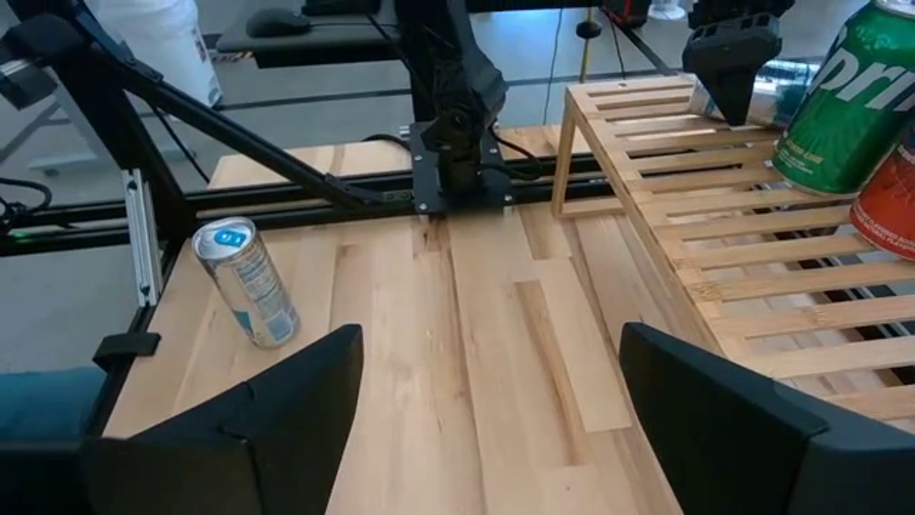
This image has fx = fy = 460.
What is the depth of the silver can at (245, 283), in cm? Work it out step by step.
Actual span ≈ 4.8 cm
Edges: (223, 295), (275, 269)
Apparent span = √((275 − 223)² + (295 − 269)²) = 58 px
Distance from the camera = focal length × actual span / apparent span = 460 × 4.8 / 58 = 38.1 cm
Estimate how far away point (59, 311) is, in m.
0.541
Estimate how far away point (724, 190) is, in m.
0.351
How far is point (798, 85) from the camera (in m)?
0.366
